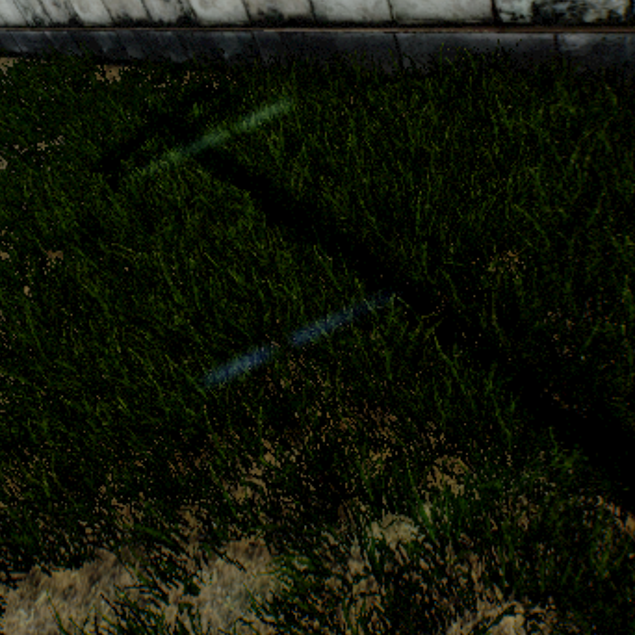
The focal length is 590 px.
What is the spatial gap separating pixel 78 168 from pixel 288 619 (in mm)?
6578

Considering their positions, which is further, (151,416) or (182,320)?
(182,320)

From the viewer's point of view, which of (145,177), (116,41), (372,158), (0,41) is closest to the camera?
(372,158)

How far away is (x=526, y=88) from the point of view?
589 centimetres

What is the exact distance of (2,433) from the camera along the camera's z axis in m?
5.04

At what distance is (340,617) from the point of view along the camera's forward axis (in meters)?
3.90

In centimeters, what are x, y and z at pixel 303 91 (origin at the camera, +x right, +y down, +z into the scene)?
(-19, -297, 742)

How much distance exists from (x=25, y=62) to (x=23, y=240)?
732cm

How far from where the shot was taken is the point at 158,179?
6886mm

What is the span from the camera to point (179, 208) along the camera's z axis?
6.58 metres

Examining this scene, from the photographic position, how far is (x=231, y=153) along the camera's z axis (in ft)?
22.5

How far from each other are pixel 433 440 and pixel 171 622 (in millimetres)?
2095

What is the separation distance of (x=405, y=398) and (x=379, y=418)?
0.92 feet

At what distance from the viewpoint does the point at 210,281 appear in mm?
5181

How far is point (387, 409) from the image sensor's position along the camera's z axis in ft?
14.9

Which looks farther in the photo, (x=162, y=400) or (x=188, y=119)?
(x=188, y=119)

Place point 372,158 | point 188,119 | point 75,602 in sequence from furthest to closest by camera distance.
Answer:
point 188,119 > point 372,158 > point 75,602

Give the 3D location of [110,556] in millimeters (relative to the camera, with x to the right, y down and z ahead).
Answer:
(-1542, 1700, 4541)

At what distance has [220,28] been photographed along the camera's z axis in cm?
845

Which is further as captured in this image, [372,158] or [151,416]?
[372,158]

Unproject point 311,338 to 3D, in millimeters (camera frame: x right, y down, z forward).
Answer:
(-72, 124, 4588)

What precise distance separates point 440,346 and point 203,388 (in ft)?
5.99

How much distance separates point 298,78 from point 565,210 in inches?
172
